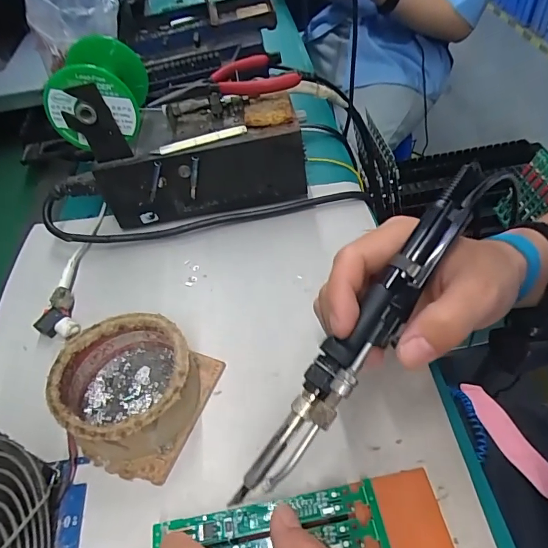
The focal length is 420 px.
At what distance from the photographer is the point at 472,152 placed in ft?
2.745

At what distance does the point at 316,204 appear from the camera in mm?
389

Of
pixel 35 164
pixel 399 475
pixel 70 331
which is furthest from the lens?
pixel 35 164

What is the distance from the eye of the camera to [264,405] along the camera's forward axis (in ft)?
0.921

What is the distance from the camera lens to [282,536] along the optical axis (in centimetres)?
20.9

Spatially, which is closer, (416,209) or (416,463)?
(416,463)

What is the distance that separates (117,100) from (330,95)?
187 mm

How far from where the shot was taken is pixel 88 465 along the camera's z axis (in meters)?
0.267

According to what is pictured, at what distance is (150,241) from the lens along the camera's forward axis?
38.2 centimetres

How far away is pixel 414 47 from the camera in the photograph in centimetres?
91.0

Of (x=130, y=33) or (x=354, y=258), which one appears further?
(x=130, y=33)

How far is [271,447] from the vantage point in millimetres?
214

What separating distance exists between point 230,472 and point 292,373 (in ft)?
0.244

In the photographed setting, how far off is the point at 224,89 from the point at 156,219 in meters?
0.130

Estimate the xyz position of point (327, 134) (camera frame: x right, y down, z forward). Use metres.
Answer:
(0.060, -0.154, 0.468)

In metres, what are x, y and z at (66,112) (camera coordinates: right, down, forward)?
(-0.161, -0.125, 0.327)

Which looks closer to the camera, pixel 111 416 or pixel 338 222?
pixel 111 416

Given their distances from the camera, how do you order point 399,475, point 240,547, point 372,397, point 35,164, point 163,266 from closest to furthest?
1. point 240,547
2. point 399,475
3. point 372,397
4. point 163,266
5. point 35,164

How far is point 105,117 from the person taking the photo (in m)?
0.330

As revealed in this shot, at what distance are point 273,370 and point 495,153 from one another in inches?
29.63

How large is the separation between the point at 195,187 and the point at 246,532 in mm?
260

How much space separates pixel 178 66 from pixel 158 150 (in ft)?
0.474

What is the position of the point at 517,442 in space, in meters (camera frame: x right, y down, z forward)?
(0.250, 0.174, 0.436)
